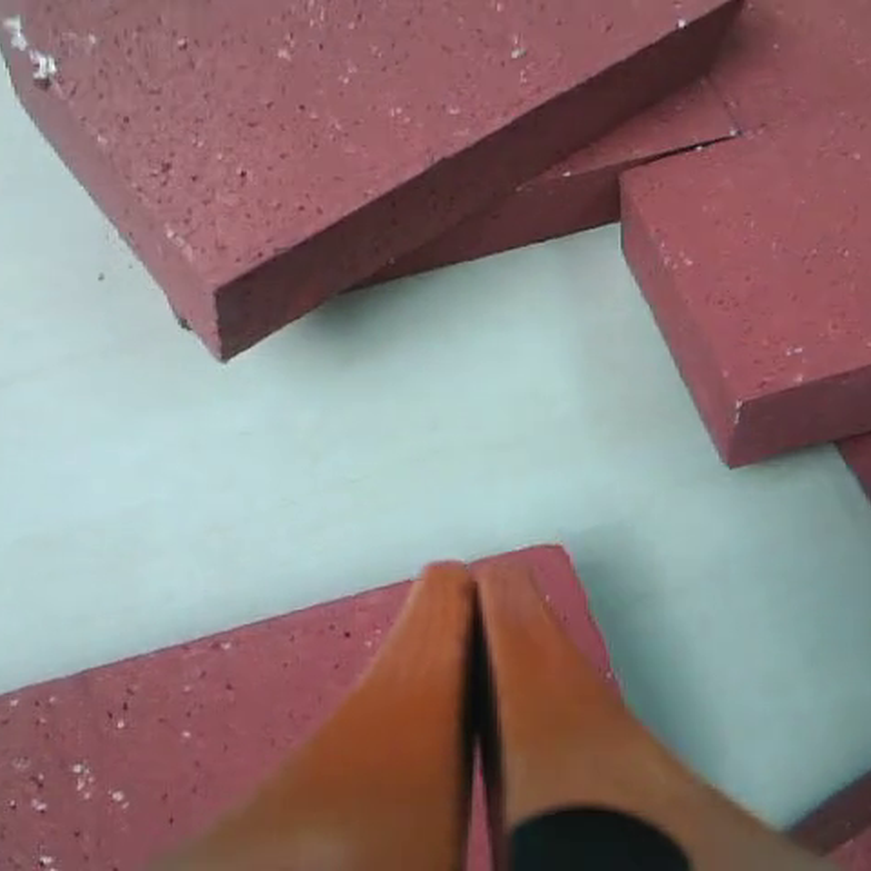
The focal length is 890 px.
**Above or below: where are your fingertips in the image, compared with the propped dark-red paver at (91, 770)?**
above

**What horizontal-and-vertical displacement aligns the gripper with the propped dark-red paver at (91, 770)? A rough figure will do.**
left by 4 inches, down by 4 inches

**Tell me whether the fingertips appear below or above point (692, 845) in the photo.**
above

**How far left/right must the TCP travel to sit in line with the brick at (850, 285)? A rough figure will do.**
right by 5 inches

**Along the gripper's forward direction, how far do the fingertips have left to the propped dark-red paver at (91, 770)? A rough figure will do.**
approx. 3 inches

